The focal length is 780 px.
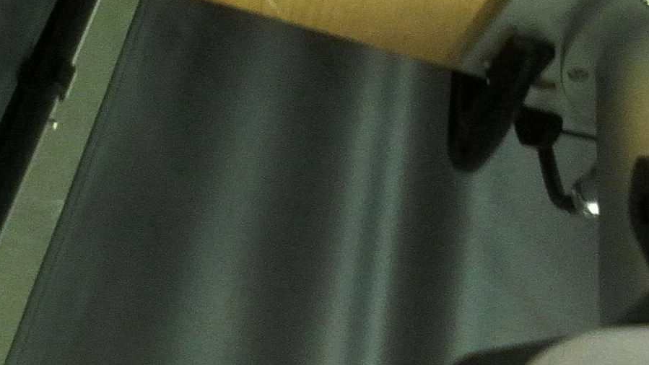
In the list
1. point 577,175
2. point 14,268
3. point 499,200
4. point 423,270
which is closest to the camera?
point 577,175

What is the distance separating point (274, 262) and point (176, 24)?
0.196 metres

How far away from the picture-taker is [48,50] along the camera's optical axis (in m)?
0.552

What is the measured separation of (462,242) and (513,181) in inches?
2.84

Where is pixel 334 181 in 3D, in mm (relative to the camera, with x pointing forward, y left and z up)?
(577, -8, 1)

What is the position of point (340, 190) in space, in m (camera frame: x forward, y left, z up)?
(0.575, -0.013, -0.006)

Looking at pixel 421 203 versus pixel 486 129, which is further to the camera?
pixel 421 203

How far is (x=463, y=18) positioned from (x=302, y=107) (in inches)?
10.46

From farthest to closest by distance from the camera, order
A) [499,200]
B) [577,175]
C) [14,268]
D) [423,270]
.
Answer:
[499,200], [423,270], [14,268], [577,175]

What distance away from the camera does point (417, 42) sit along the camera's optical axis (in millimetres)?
363

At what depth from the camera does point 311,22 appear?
36.4cm

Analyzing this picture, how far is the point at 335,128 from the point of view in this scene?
0.595m

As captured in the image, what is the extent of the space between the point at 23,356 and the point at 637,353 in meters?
0.468

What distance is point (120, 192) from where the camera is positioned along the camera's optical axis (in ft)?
1.771

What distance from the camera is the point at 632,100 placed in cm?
29.6

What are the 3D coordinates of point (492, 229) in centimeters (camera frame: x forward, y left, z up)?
(59.2, -13.0, -3.6)

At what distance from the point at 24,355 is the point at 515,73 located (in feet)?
1.101

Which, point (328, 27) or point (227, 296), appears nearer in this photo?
point (328, 27)

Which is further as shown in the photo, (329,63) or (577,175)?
(329,63)

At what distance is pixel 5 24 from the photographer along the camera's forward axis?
51.9 cm

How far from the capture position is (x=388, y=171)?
0.590 m

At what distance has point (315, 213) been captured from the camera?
56.4cm

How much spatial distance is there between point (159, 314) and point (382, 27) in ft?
0.845
